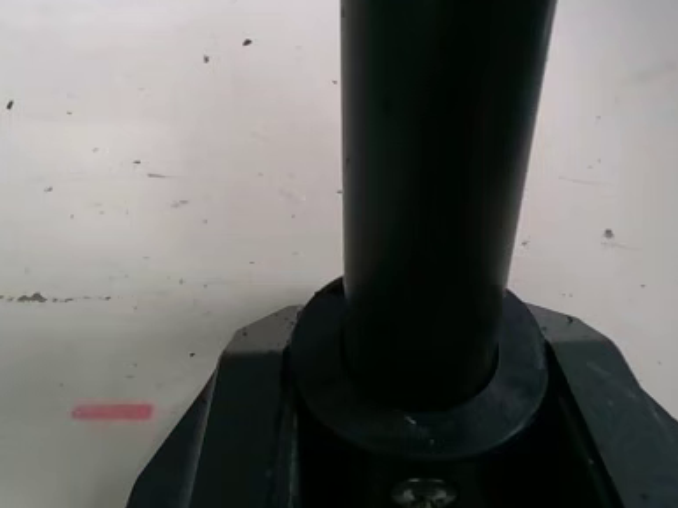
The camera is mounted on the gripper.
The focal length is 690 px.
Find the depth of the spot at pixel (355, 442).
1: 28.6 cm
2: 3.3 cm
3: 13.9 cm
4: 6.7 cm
4
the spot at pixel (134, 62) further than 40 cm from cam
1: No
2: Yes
1
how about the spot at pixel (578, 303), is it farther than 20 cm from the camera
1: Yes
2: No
2
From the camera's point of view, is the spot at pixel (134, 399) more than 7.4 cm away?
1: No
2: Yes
2
